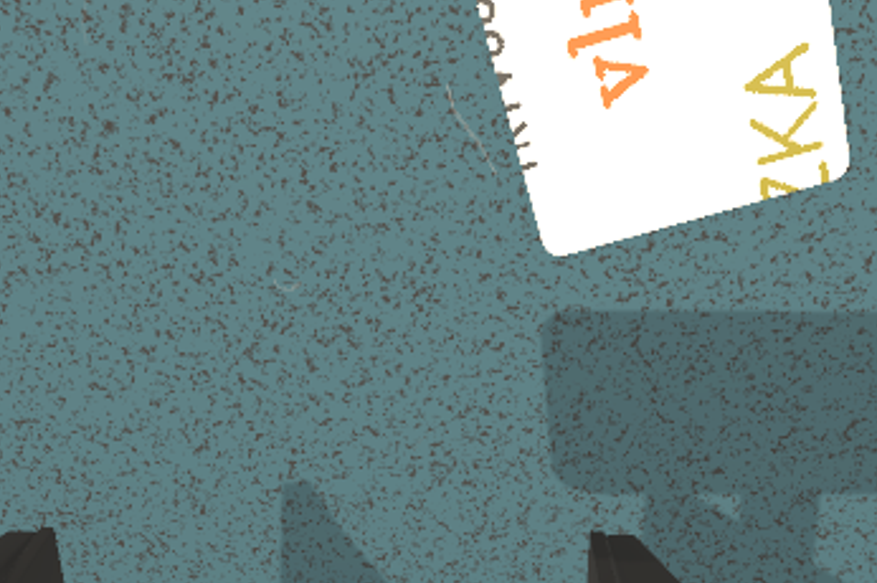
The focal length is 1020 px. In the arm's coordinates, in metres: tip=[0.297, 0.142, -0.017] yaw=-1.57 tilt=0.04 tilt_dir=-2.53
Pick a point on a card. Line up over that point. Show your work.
Card: pixel (655, 39)
Where the gripper would land: (366, 337)
Error right in the image ≈ 0.049 m
Error up in the image ≈ 0.053 m
Image right, in the arm's axes = (cos(yaw), sin(yaw)) = (cos(-1.57), sin(-1.57)) = (0.001, -1.000)
Image up, in the arm's axes = (-sin(yaw), cos(yaw)) = (1.000, 0.001)
Move = error right * image right + error up * image up = 0.049 * (0.001, -1.000) + 0.053 * (1.000, 0.001) = (0.053, -0.049) m
Target = tip + move = (0.297, 0.142) + (0.053, -0.049) = (0.350, 0.093) m
Distance to move = sqrt(0.053^2 + (-0.049)^2) = 0.072 m
Lined up before the move (within 0.02 m)? 0.072 >= 0.02, so no
